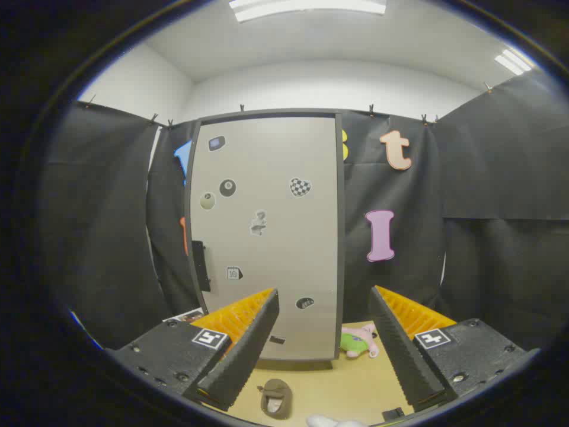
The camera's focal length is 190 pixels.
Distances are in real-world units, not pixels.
the spot at pixel (443, 223) → the spot at pixel (348, 160) length: 72.8 cm
the spot at pixel (464, 203) or the spot at pixel (239, 311) in front: the spot at pixel (239, 311)
farther from camera (the spot at pixel (443, 223) vs the spot at pixel (341, 186)): the spot at pixel (443, 223)
